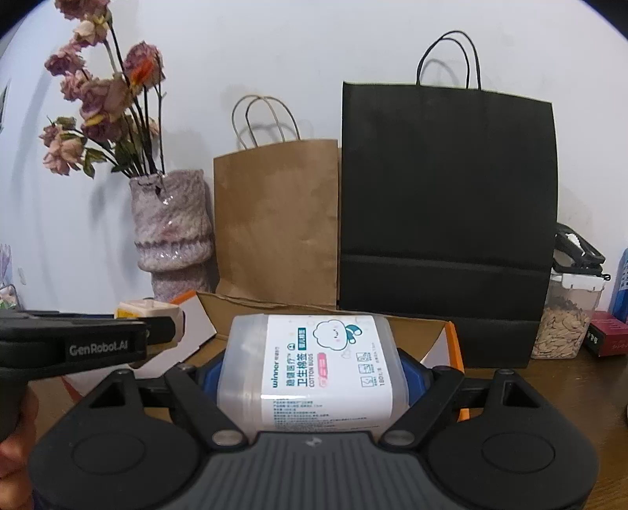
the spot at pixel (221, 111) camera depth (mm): 416
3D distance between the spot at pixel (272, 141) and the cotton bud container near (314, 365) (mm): 399
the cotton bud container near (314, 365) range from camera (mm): 115
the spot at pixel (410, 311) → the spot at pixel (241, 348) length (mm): 244
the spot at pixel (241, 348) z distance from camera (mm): 121
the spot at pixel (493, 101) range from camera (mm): 226
